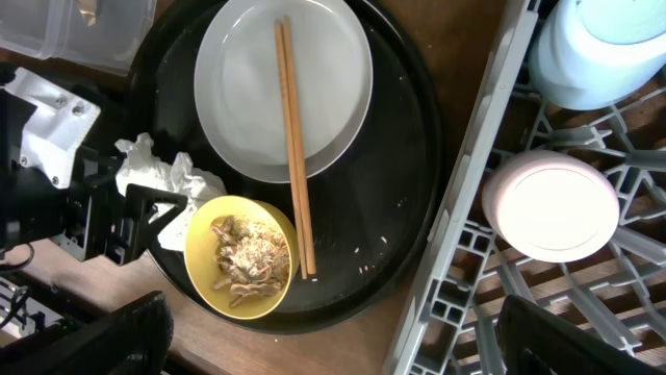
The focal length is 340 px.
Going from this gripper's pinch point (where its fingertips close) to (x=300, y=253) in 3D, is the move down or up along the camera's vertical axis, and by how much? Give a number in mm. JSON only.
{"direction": "down", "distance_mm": 25}

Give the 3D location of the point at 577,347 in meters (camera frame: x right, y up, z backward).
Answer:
(0.048, -0.031, -0.065)

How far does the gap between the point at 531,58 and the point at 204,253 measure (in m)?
0.34

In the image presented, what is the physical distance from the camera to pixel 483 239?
28.0cm

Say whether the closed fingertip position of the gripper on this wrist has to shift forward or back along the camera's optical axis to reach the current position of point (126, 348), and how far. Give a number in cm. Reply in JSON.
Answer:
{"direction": "back", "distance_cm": 1.9}

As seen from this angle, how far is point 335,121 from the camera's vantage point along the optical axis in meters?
0.32

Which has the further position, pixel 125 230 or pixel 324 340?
pixel 324 340

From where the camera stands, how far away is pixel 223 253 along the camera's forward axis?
36.0 centimetres

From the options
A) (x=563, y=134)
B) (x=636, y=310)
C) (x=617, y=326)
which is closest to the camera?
(x=617, y=326)

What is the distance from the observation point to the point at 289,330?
1.129ft

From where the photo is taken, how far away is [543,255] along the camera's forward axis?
0.18 meters

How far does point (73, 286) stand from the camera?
1.577ft

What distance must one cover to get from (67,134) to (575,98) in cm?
34.7

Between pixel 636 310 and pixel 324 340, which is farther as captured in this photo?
pixel 324 340

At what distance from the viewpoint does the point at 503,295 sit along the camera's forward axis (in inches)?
11.29

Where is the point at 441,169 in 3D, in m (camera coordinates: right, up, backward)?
(0.093, 0.015, -0.280)

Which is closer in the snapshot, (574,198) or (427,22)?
(574,198)

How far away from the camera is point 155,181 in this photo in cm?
37.4

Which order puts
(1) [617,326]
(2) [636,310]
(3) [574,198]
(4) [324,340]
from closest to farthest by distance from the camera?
(3) [574,198]
(1) [617,326]
(2) [636,310]
(4) [324,340]

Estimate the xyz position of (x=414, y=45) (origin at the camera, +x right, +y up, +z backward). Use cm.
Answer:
(6.9, 11.5, -27.4)

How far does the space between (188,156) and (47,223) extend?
141 mm

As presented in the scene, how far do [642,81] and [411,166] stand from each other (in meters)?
0.16

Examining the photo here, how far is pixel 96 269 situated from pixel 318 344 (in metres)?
0.33

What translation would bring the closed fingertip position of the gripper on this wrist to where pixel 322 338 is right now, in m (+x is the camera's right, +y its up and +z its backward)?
(-0.008, -0.125, -0.261)

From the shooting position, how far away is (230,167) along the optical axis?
0.37 m

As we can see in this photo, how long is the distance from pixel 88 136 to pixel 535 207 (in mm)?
300

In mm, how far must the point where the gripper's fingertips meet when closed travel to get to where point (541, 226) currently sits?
144
